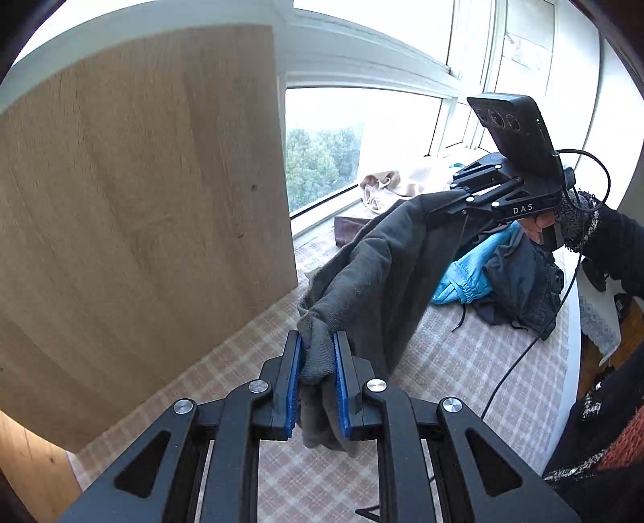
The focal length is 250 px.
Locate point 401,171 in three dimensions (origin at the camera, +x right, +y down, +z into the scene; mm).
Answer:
(226, -277, 617)

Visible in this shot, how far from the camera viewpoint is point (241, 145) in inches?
9.62

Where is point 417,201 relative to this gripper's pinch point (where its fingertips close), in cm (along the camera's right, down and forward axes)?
(8.3, -9.5, 6.2)

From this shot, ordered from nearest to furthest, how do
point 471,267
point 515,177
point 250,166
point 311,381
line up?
point 311,381
point 515,177
point 250,166
point 471,267

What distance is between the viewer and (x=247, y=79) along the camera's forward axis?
195 millimetres

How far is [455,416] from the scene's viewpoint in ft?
0.191

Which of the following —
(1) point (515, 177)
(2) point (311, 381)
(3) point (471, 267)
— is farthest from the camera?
(3) point (471, 267)

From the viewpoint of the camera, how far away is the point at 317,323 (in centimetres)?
12.5

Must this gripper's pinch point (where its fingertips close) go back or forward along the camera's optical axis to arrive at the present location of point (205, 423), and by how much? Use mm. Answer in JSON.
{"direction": "back", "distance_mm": 68}

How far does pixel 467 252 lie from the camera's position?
0.427 m

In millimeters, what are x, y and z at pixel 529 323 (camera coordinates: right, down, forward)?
(442, 108, 375)

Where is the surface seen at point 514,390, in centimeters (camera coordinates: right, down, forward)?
(35.7, 21.6, 30.8)

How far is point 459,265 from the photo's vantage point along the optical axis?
0.425 meters

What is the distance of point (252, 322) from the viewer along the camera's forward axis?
0.381m

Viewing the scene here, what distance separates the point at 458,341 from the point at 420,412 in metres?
0.383

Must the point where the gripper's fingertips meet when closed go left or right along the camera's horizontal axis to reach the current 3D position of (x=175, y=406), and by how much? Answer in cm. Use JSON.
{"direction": "left", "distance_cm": 4.7}

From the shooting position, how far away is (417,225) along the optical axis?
0.188 m

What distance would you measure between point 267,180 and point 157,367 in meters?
0.316

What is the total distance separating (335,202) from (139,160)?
476mm

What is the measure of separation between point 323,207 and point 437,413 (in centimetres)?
55.1

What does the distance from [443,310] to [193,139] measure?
18.47 inches

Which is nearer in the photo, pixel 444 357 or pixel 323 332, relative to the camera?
pixel 323 332

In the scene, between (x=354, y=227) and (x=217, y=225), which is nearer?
(x=217, y=225)

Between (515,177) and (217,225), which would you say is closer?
(515,177)

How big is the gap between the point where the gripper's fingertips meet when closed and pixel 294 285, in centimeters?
32.4

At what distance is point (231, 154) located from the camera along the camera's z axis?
244mm

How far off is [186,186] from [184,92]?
0.103m
